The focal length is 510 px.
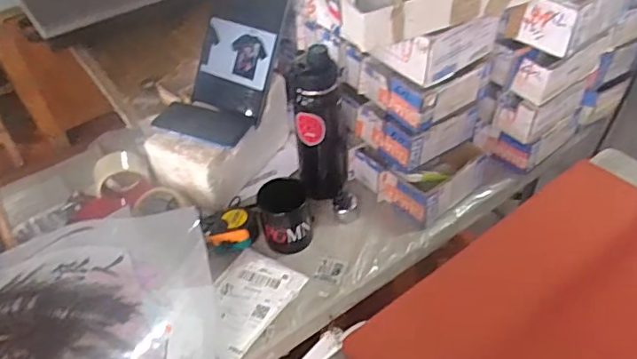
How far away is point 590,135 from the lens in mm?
1087

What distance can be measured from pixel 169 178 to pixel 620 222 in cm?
72.1

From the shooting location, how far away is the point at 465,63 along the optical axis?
30.87 inches

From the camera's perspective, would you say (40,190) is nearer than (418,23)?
No

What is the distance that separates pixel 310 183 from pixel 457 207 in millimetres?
267

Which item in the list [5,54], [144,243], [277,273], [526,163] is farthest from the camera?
[5,54]

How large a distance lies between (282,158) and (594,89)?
0.61m

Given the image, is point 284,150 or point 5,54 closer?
point 284,150

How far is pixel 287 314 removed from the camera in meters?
0.77

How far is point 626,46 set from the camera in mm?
953

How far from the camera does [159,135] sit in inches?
36.12

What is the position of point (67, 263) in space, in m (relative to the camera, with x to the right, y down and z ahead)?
(-0.342, 0.114, 0.698)

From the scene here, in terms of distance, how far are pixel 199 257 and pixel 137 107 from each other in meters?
0.65

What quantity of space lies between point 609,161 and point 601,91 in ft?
0.85

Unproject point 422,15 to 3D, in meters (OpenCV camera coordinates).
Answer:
(0.137, -0.215, 0.672)

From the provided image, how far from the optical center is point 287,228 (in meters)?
0.81

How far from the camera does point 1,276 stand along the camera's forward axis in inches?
27.52

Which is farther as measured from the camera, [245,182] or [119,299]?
[245,182]

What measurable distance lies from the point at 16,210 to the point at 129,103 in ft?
1.33

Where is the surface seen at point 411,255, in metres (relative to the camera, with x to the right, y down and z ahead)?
(0.156, 0.128, 0.861)

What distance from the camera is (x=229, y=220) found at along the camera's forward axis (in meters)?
0.86

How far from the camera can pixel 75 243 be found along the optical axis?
2.472 ft

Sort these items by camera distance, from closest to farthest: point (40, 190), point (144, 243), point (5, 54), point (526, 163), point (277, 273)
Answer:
point (144, 243)
point (277, 273)
point (526, 163)
point (40, 190)
point (5, 54)
